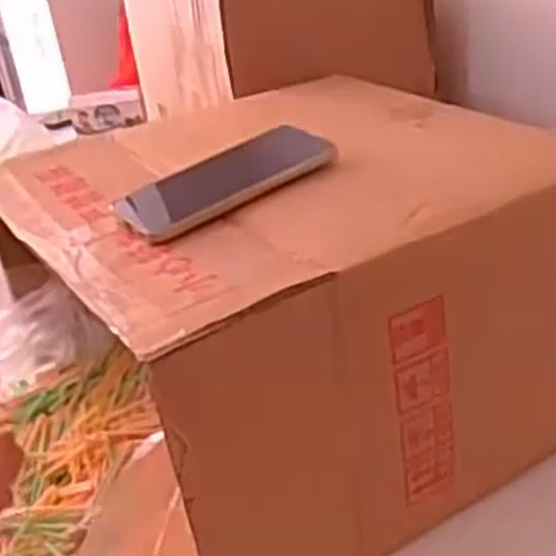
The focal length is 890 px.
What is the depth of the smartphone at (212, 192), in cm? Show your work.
Edge pixels: (129, 226), (317, 135)
Real size parallel to the image plane ~ 15.7 cm
Size in pixels = sqrt((317 - 129)**2 + (226 - 135)**2) = 209 px
Distance = focal length * real size / size in pixels = 890 * 15.7 / 209 = 66.9 cm
